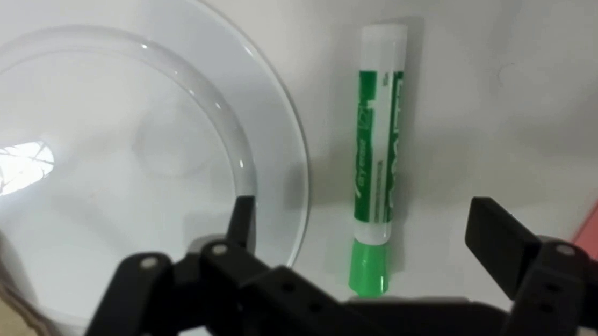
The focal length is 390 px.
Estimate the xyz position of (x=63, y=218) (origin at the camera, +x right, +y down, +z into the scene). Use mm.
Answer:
(-107, 23, 176)

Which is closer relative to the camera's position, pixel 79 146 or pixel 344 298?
pixel 79 146

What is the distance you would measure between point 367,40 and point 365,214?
2.93 inches

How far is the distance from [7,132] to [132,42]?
0.07 metres

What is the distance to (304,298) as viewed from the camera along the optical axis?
0.09 m

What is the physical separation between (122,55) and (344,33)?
0.305 ft

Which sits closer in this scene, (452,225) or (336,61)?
(336,61)

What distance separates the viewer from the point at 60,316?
0.19m

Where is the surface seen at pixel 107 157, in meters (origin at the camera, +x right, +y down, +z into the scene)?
(-0.084, -0.005, 0.171)

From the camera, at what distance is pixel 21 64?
0.16 meters

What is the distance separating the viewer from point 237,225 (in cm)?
13.1

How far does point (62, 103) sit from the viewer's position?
16.5 cm

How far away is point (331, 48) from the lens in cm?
16.6

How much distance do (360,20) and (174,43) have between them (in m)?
0.08

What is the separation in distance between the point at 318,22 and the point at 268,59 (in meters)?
0.03

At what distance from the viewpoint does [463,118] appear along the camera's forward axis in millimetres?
177

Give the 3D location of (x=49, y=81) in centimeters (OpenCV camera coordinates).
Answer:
(-10.5, -3.6, 16.3)

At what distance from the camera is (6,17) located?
156mm

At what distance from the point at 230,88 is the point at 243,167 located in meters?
0.04

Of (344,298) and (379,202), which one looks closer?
(379,202)

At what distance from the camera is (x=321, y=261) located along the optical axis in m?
0.19
